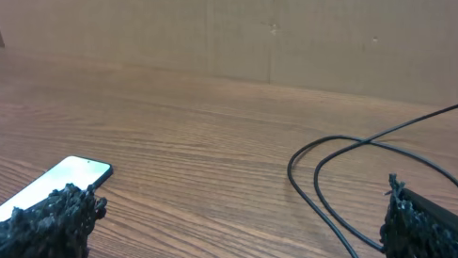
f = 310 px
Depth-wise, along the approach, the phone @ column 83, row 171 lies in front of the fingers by 0.233 meters.
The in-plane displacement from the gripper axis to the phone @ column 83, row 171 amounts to 0.203 meters left and 0.181 meters down.
